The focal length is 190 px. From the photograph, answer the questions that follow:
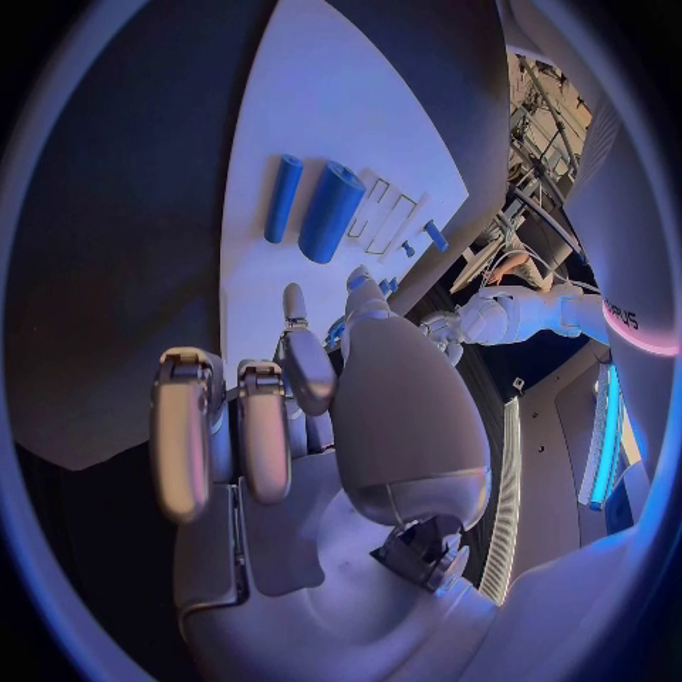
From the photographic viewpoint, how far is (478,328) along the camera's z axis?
1.159 ft

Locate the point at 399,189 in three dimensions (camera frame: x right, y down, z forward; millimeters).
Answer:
(62, -116, 157)

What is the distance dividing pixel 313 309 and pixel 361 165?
17.2 cm

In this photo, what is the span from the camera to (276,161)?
9.7 cm

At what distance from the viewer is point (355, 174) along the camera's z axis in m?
0.14

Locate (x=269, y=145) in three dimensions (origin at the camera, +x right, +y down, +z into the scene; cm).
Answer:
(-3.9, -9.2, 8.7)

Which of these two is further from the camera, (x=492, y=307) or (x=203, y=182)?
(x=492, y=307)

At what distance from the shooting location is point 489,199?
34.9cm

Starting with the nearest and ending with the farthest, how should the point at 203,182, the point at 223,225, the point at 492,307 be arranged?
the point at 203,182
the point at 223,225
the point at 492,307

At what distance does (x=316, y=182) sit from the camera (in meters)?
0.13

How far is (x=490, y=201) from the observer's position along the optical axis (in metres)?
0.36

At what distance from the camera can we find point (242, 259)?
0.14m

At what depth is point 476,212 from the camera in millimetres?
370

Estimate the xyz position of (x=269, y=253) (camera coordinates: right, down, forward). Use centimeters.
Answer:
(-5.7, -6.0, 15.3)

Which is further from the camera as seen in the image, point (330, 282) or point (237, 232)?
point (330, 282)

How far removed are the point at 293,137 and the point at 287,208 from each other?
3.8cm

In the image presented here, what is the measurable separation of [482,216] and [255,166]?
2.031 feet

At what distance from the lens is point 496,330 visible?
344 mm

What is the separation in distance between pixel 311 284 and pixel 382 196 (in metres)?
0.11

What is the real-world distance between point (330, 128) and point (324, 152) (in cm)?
1.5

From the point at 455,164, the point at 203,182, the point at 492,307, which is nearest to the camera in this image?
the point at 203,182

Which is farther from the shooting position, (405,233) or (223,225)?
(405,233)

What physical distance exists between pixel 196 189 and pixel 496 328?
20.39 inches
